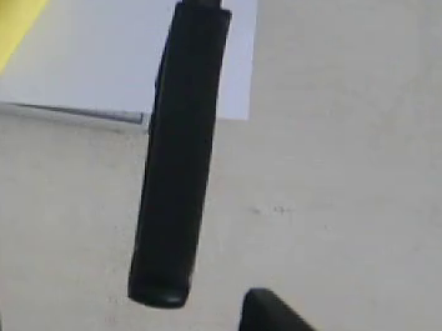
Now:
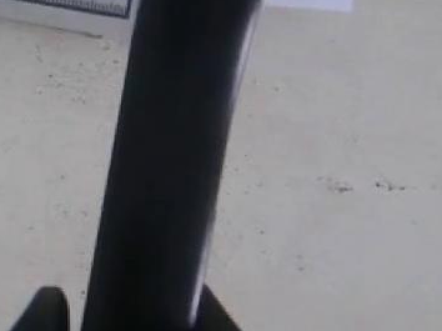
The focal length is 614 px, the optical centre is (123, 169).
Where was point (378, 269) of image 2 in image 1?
[280, 257]
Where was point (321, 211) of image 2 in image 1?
[246, 225]
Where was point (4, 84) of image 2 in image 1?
[71, 158]
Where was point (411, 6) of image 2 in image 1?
[284, 115]
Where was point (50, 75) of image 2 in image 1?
[96, 153]
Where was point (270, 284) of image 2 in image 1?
[220, 267]
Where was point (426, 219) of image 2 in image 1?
[303, 227]
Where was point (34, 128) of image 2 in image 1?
[87, 182]
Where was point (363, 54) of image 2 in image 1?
[262, 139]
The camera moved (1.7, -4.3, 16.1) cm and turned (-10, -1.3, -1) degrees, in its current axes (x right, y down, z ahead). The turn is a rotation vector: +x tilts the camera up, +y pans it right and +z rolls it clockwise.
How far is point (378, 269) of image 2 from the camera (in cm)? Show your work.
In image 1: (280, 257)
Lens distortion: small
With the camera's turn undone = (280, 257) rotated by (10, 1.3, 1) degrees = (293, 152)
Disparity in y = 152 - 269 = -117 px
Pixels from centre = 152 - 169 = -17 px
Depth = (focal length * move down - pixels from centre * move ahead) / disparity = (614 * (-4.3) - (-17) * 16.1) / (-117) = (-2640.2 - (-273.7)) / (-117) = -2366.5 / (-117) = 20.2 cm
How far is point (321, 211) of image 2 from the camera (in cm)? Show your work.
In image 1: (246, 225)
Lens distortion: small
With the camera's turn undone = (246, 225) rotated by (10, 1.3, 1) degrees = (260, 120)
Disparity in y = 120 - 211 = -91 px
Pixels from centre = 120 - 169 = -49 px
Depth = (focal length * move down - pixels from centre * move ahead) / disparity = (614 * (-4.3) - (-49) * 16.1) / (-91) = (-2640.2 - (-788.9)) / (-91) = -1851.3 / (-91) = 20.3 cm
